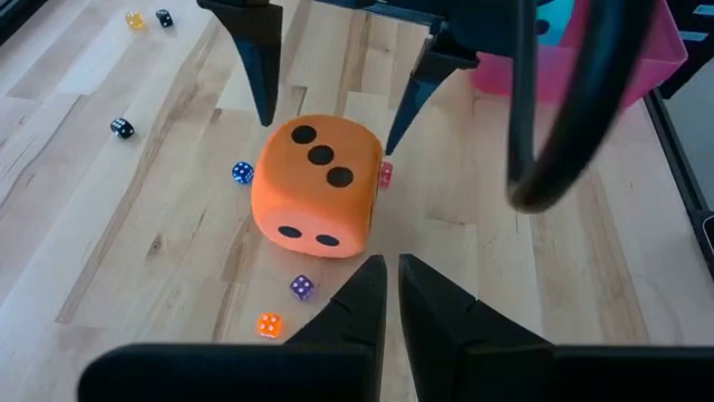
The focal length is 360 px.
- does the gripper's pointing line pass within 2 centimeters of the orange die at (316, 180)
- No.
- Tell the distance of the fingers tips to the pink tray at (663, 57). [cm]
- roughly 39.8 centimeters
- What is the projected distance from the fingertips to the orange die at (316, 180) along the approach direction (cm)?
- About 12.6 centimeters.
